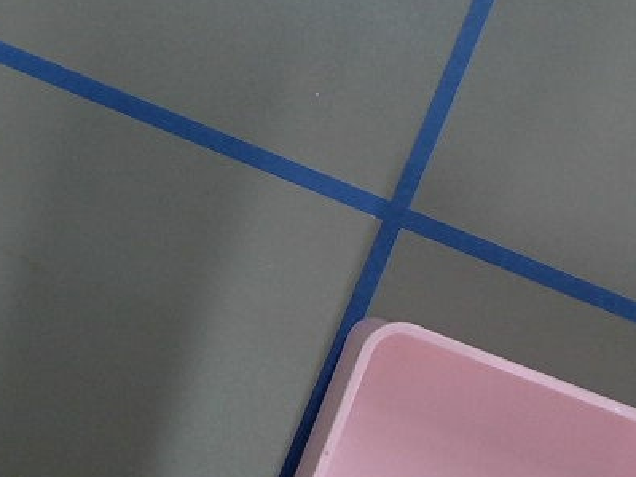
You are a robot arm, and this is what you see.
How far is the spot at pixel (584,179) from me, looking through this camera? Measure in centimeters. Format: JSON
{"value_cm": 38.0}
If I'm looking through this camera, how far away is the spot at pixel (274,115)? Measure in centimeters. Format: JSON
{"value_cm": 36.9}
The spot at pixel (227,7) — depth? Measure in centimeters. Format: JSON
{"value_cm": 36.7}
depth from camera for the spot at pixel (341,50)
Measure in centimeters. Format: JSON
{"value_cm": 37.1}
